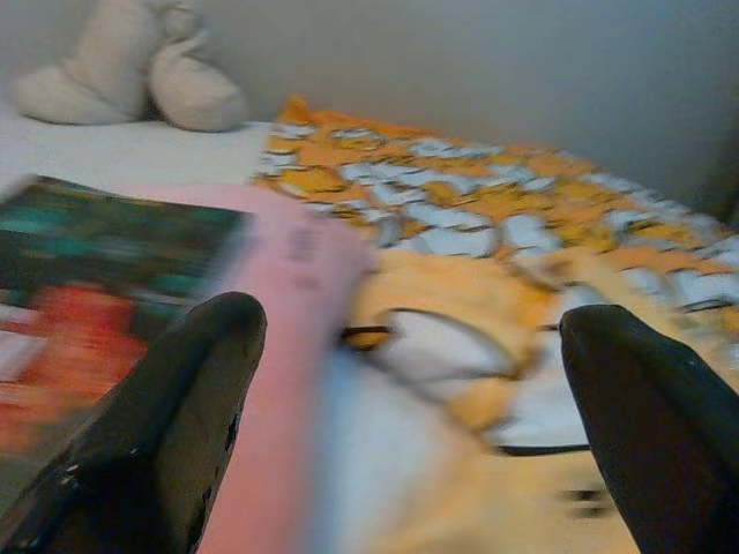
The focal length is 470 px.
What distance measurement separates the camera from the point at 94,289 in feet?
0.739

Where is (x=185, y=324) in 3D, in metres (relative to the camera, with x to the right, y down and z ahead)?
(-0.033, 0.009, 0.083)

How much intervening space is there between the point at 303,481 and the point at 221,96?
3.087 feet

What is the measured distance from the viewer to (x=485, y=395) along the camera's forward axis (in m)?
0.309

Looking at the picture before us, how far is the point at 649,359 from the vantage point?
0.072 meters

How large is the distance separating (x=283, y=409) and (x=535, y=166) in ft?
3.097

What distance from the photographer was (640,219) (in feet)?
2.579

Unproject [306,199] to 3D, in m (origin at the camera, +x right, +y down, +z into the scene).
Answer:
(-0.099, -0.114, 0.690)

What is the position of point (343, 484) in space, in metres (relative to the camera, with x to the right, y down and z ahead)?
(-0.018, 0.123, 0.278)

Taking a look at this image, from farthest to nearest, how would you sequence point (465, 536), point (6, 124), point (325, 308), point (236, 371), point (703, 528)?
point (6, 124)
point (325, 308)
point (465, 536)
point (236, 371)
point (703, 528)

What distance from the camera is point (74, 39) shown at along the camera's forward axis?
38.10 inches

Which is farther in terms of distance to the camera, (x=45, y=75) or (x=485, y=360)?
(x=45, y=75)

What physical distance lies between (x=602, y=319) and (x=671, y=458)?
0.029 metres

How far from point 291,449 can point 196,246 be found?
0.127 metres

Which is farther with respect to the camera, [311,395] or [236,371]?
[311,395]

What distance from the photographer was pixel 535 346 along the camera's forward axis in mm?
322

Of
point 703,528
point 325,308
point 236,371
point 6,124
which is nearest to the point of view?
point 703,528

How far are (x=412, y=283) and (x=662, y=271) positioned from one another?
0.358 metres

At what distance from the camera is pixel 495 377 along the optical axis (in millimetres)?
317

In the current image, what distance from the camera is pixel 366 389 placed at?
1.150ft

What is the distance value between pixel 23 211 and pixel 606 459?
0.306m

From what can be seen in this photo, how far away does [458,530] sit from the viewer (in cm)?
22.2

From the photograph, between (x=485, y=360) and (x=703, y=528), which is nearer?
(x=703, y=528)
